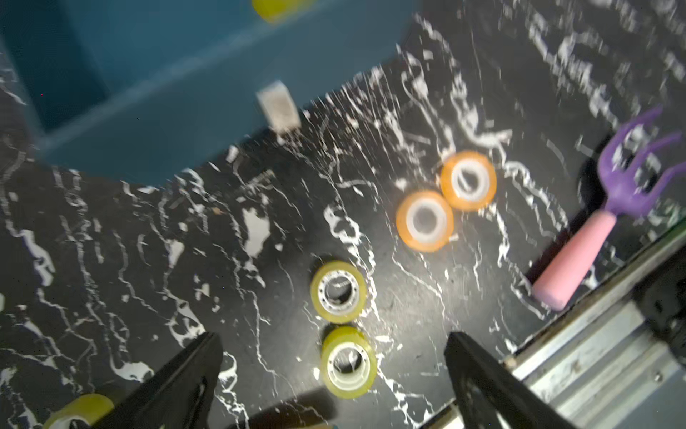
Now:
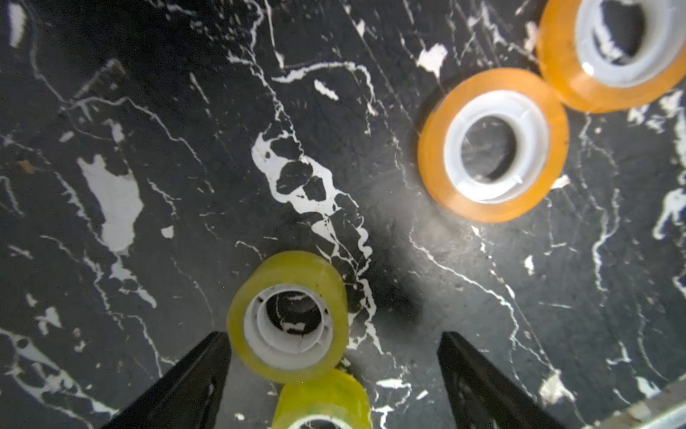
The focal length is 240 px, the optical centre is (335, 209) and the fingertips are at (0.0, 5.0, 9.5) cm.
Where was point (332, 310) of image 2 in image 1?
[358, 288]
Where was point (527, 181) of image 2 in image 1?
[440, 235]
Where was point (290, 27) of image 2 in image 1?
[346, 166]
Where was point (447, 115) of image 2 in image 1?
[407, 205]
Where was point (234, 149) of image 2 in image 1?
[316, 211]
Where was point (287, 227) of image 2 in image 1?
[336, 249]
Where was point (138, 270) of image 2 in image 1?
[259, 265]
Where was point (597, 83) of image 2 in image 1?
[462, 199]
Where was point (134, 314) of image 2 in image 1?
[251, 290]
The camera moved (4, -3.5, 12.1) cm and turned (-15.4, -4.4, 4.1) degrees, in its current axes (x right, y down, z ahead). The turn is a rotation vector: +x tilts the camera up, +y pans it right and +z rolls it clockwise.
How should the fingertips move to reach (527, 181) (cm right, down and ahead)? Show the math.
Same point in image 1: (440, 235)
Lens distortion: small
Without the rotation = (440, 235) rotated by (15.4, 4.4, -4.1) degrees = (464, 161)
Disparity in x = 464 - 527 = -63 px
Pixels from centre = 464 - 335 = 129 px
Depth = (focal length · move right - pixels from centre · move ahead) / disparity = (240 · 4 - 129 · 12.1) / (-63) = (960 - 1560.9) / (-63) = -600.9 / (-63) = 9.5 cm
Right of the camera = (x - centre x) · depth / focal length = (527 - 335) · 9.5 / 240 = 7.6 cm
Down from the camera = (y - centre y) · depth / focal length = (181 - 209) · 9.5 / 240 = -1.1 cm
Offset = (right, down, depth) - fingertips = (7.6, -1.1, 9.5) - (0.0, 5.0, 9.5) = (7.6, -6.1, 0.0) cm
If I closed now, would that point be between the fingertips? no
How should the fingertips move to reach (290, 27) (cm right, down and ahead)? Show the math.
Same point in image 1: (346, 166)
Lens distortion: small
Without the rotation = (346, 166) rotated by (15.4, 4.4, -4.1) degrees = (361, 92)
Disparity in x = 361 - 290 = 71 px
Pixels from centre = 361 - 335 = 26 px
Depth = (focal length · move right - pixels from centre · move ahead) / disparity = (240 · 4 - 26 · 12.1) / 71 = (960 - 314.6) / 71 = 645.4 / 71 = 9.1 cm
Right of the camera ≈ -1.7 cm
Down from the camera ≈ -6.5 cm
Offset = (right, down, depth) - fingertips = (-1.7, -6.5, 9.1) - (0.0, 5.0, 9.5) = (-1.7, -11.5, -0.4) cm
If I closed now, would that point be between the fingertips? no
